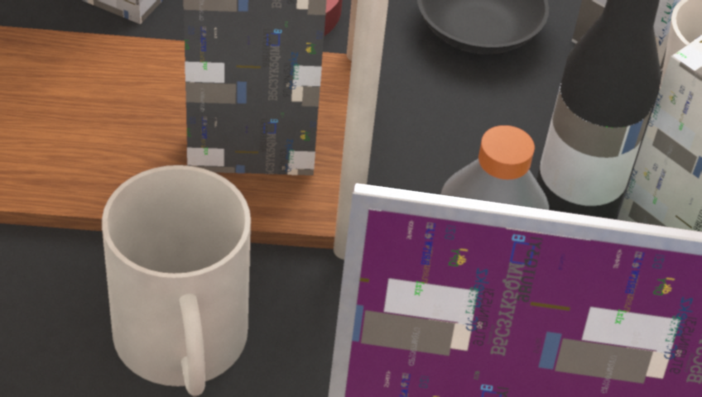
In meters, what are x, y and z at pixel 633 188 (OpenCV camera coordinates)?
(0.192, -0.006, 0.956)

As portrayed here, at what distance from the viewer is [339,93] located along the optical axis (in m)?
1.035

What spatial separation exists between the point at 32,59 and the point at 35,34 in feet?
0.089

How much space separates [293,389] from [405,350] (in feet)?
0.462

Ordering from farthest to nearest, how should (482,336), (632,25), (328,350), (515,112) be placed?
(515,112)
(328,350)
(632,25)
(482,336)

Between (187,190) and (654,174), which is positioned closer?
(187,190)

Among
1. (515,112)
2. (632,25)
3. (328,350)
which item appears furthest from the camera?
(515,112)

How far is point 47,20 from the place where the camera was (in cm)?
108.5

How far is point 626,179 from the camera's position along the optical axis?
3.089 ft

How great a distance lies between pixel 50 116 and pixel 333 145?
0.661 feet

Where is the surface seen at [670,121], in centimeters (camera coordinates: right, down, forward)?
(20.4, -4.9, 89.6)

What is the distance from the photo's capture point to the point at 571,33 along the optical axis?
1.117 m

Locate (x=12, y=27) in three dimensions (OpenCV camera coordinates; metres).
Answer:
(-0.254, -0.128, 1.058)

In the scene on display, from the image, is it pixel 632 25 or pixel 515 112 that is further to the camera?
pixel 515 112

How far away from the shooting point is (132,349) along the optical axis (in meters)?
0.859

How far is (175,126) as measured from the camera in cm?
100.2

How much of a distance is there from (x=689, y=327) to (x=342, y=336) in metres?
0.183

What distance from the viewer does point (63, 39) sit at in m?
1.053

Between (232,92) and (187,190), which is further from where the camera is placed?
(232,92)

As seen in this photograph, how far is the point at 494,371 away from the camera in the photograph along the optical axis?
29.96 inches

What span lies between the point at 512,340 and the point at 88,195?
1.127 feet

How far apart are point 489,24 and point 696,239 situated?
44.9 centimetres

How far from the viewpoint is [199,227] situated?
0.885 m
